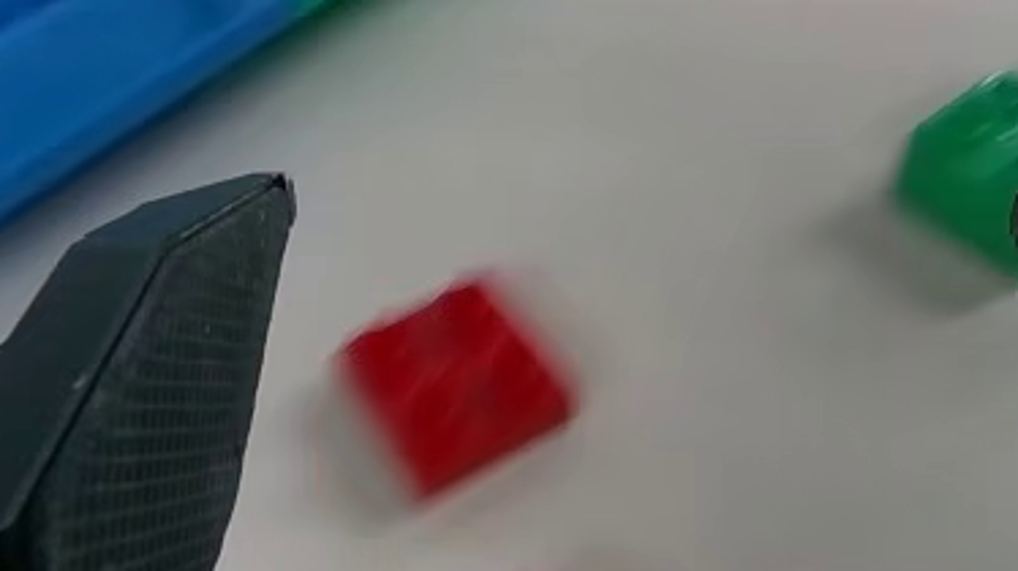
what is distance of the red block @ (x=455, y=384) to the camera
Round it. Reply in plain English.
The red block @ (x=455, y=384) sits 18cm from the camera.
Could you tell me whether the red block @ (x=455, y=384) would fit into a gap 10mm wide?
Nope
